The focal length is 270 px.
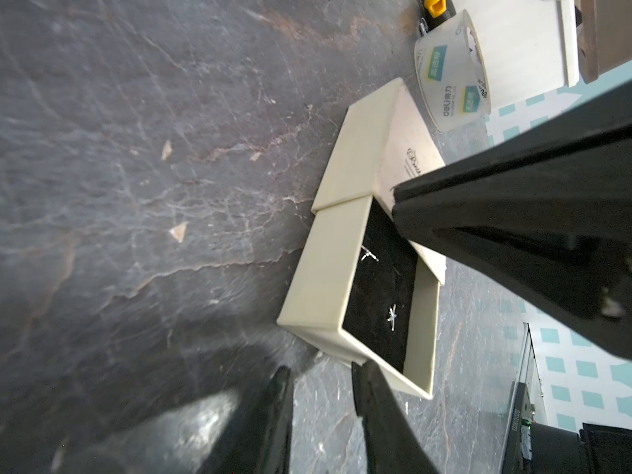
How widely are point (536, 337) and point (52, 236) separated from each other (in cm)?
78.8

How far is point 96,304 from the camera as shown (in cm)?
6.9

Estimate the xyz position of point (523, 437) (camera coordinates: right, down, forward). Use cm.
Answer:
(26.9, 24.3, 33.9)

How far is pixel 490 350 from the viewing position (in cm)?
33.0

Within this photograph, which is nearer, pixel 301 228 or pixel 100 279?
pixel 100 279

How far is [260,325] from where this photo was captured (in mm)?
101

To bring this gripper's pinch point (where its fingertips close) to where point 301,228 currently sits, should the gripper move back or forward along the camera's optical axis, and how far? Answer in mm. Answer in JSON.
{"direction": "forward", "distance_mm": 26}

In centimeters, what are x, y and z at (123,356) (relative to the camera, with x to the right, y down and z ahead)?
(-5.0, 2.9, 7.1)

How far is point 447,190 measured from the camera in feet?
0.283

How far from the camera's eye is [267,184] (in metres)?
0.111

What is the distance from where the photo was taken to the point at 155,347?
0.250 feet

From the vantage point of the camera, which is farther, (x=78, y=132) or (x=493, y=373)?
(x=493, y=373)

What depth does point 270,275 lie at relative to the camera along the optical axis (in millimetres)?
107

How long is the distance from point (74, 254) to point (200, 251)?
30mm

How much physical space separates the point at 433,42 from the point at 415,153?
20.1 centimetres

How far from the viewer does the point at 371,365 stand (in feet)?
0.296

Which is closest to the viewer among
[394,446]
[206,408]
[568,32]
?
[394,446]

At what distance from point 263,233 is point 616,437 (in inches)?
17.85

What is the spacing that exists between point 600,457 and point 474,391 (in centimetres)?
18.1

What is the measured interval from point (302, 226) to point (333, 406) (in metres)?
0.078

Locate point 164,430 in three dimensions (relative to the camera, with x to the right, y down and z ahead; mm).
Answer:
(-41, 50, 75)

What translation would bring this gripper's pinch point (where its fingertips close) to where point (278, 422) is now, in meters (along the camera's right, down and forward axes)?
(-0.014, -0.002, -0.024)

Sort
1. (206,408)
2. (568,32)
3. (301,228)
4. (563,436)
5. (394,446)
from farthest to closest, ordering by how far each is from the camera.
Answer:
(563,436) → (568,32) → (301,228) → (206,408) → (394,446)

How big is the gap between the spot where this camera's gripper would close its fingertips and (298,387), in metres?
0.019

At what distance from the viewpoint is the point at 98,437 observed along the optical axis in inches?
2.60

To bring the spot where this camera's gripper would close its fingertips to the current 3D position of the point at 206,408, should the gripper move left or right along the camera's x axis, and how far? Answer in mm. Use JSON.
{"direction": "left", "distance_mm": 37}
